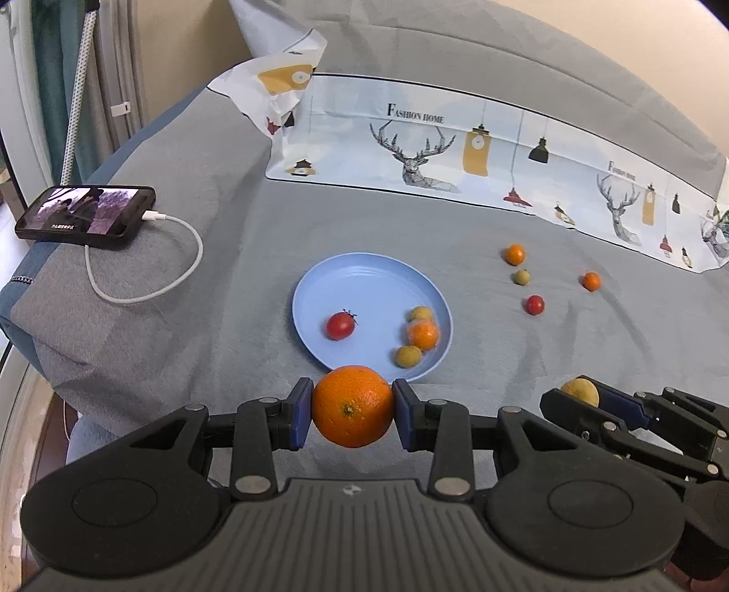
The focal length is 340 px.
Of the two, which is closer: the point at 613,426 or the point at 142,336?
the point at 613,426

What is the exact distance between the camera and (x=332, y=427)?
0.124 m

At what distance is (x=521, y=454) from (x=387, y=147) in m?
0.726

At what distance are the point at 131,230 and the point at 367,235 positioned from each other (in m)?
0.361

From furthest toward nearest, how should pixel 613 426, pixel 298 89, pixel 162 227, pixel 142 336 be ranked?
pixel 298 89, pixel 162 227, pixel 142 336, pixel 613 426

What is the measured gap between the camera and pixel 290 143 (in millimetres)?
665

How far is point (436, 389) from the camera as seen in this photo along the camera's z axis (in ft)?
1.221

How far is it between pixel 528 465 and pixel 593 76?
3.023 feet

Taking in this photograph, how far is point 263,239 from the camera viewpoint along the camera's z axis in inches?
19.10

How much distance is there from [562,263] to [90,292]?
707 mm

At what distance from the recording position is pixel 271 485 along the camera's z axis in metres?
0.061

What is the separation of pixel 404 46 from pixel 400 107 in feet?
0.458

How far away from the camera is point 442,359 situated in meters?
0.401

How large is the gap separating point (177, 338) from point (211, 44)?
828mm

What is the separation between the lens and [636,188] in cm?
67.5

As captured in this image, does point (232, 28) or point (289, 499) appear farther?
point (232, 28)

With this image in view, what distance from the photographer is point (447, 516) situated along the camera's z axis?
0.168 feet

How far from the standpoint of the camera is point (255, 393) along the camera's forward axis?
33.4cm

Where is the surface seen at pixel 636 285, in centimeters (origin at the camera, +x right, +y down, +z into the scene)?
(63.2, -4.2, 56.7)

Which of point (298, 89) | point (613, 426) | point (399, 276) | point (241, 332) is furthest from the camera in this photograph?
point (298, 89)

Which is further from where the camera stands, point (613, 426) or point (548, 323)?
point (548, 323)

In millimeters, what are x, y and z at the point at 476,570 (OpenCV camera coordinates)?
(19, 41, 38)

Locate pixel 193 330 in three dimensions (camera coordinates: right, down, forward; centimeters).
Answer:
(-16.5, 2.7, 31.9)
